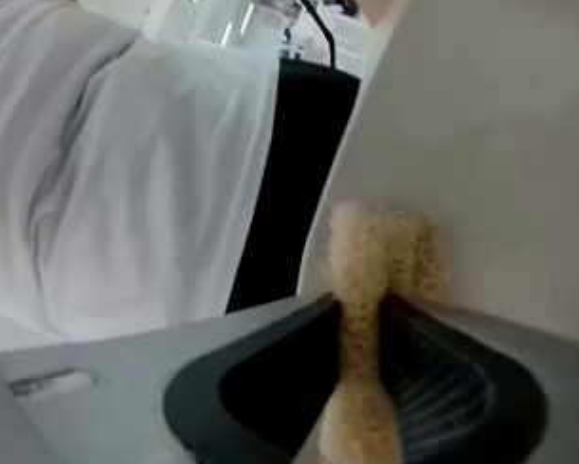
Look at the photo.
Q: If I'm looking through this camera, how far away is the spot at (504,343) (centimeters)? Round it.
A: It's roughly 6 centimeters from the lens.
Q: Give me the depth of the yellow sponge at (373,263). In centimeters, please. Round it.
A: It's about 11 centimeters away.
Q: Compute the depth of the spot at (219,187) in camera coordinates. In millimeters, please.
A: Depth: 243 millimeters.
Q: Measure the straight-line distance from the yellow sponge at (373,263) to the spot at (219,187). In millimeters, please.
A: Around 168 millimeters, point to point.
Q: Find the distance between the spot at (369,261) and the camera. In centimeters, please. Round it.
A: 11 centimeters.
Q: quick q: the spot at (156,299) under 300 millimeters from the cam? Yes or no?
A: Yes.
